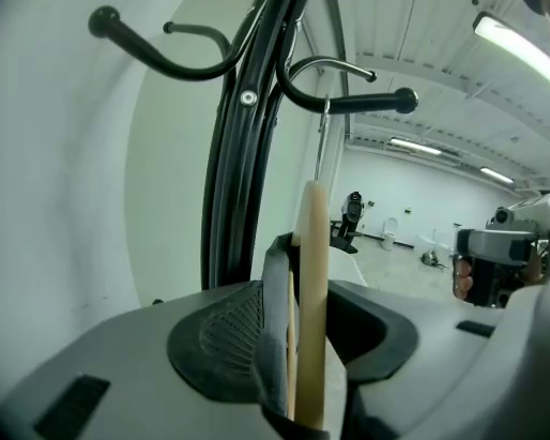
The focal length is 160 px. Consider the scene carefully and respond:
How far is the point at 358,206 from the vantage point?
334.1cm

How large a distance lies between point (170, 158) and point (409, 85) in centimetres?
277.3

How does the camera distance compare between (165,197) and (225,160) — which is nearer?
(225,160)

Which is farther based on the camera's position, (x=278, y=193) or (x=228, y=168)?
(x=278, y=193)

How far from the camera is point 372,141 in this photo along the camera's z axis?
349.3 centimetres

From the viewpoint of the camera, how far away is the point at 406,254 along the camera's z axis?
131.96 inches

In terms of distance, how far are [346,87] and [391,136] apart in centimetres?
200.7

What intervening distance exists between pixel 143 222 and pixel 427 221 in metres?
5.438

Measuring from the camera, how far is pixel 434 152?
2262 millimetres

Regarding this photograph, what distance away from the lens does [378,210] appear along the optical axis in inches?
153.71

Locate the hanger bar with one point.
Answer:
[314,299]

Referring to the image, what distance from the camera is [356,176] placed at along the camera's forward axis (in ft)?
13.067

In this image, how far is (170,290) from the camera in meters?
0.584

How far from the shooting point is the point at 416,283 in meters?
2.232

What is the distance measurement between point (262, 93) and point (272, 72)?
2.2cm

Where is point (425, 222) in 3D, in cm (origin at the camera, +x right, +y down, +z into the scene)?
(413.0, 14.1, 338.9)

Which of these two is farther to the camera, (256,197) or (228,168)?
(256,197)

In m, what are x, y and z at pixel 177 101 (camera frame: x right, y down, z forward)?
(-0.308, -0.351, 0.383)
